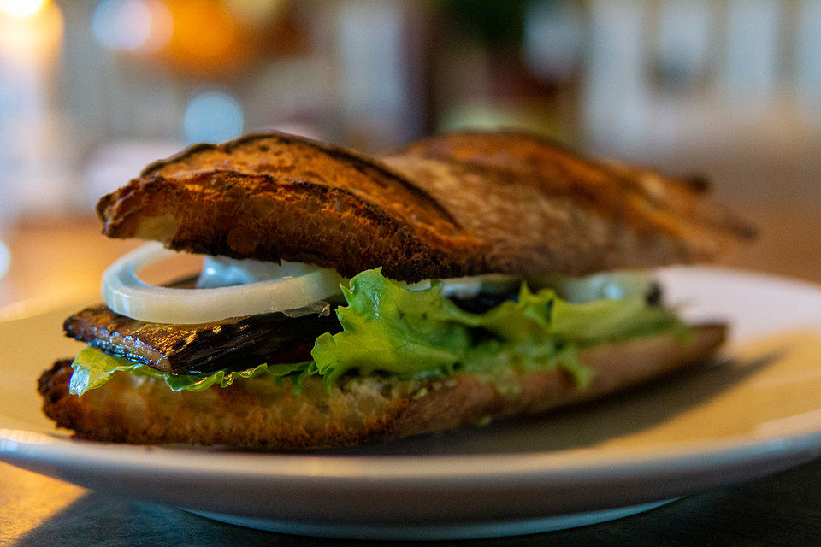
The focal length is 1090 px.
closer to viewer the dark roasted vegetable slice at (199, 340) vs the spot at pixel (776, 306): dark roasted vegetable slice at (199, 340)
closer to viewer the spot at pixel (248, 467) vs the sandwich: spot at pixel (248, 467)
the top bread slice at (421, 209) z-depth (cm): 28
